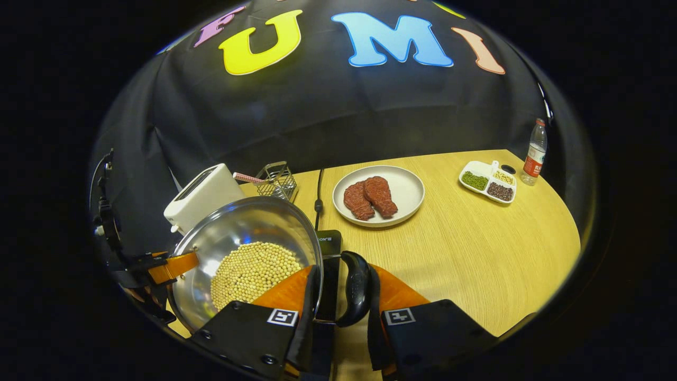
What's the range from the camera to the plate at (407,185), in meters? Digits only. 0.391
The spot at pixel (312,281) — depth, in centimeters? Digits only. 10.9
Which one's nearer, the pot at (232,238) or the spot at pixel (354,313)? spot at pixel (354,313)
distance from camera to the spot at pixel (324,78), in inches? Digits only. 15.6
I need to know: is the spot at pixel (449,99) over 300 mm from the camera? Yes.
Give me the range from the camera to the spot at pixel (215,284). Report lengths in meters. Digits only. 0.172
